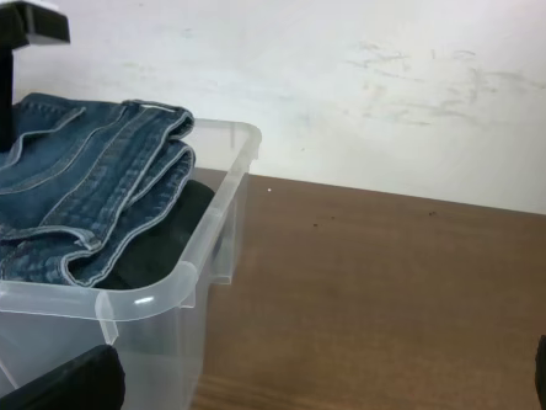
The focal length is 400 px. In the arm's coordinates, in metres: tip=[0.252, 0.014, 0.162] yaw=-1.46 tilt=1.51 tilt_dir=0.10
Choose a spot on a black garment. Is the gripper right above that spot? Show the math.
Black garment: pixel (153, 251)
Going straight down, the gripper lands: below the picture
Error right in the picture ≈ -0.101 m
Error up in the picture ≈ 0.159 m
Picture right, in the arm's axes = (cos(yaw), sin(yaw)) = (cos(-1.46), sin(-1.46)) = (0.111, -0.994)
Picture up, in the arm's axes = (-sin(yaw), cos(yaw)) = (0.994, 0.111)
Move = error right × picture right + error up × picture up = -0.101 × (0.111, -0.994) + 0.159 × (0.994, 0.111) = (0.147, 0.118) m
New position = tip + move = (0.252, 0.014) + (0.147, 0.118) = (0.399, 0.132) m
Distance to move = √(0.147² + 0.118²) = 0.189 m
Lined up (within 0.02 m)? 0.189 ≥ 0.02, so no
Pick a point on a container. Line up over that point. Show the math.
Container: pixel (5, 328)
Going straight down, the gripper lands: below the picture
Error right in the picture ≈ -0.134 m
Error up in the picture ≈ 0.067 m
Picture right, in the arm's axes = (cos(yaw), sin(yaw)) = (cos(-1.46), sin(-1.46)) = (0.111, -0.994)
Picture up, in the arm's axes = (-sin(yaw), cos(yaw)) = (0.994, 0.111)
Move = error right × picture right + error up × picture up = -0.134 × (0.111, -0.994) + 0.067 × (0.994, 0.111) = (0.052, 0.141) m
New position = tip + move = (0.252, 0.014) + (0.052, 0.141) = (0.304, 0.155) m
Distance to move = √(0.052² + 0.141²) = 0.150 m
Already lined up (within 0.02 m)? 0.150 ≥ 0.02, so no
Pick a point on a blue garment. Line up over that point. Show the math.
Blue garment: pixel (38, 209)
Going straight down, the gripper lands: below the picture
Error right in the picture ≈ -0.171 m
Error up in the picture ≈ 0.157 m
Picture right, in the arm's axes = (cos(yaw), sin(yaw)) = (cos(-1.46), sin(-1.46)) = (0.111, -0.994)
Picture up, in the arm's axes = (-sin(yaw), cos(yaw)) = (0.994, 0.111)
Move = error right × picture right + error up × picture up = -0.171 × (0.111, -0.994) + 0.157 × (0.994, 0.111) = (0.137, 0.187) m
New position = tip + move = (0.252, 0.014) + (0.137, 0.187) = (0.389, 0.201) m
Distance to move = √(0.137² + 0.187²) = 0.232 m
Already lined up (within 0.02 m)? 0.232 ≥ 0.02, so no
